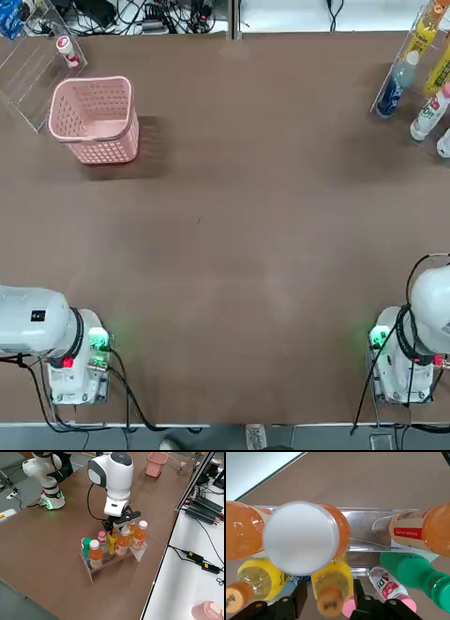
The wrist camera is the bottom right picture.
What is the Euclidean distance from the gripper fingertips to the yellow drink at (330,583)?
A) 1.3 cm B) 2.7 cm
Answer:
A
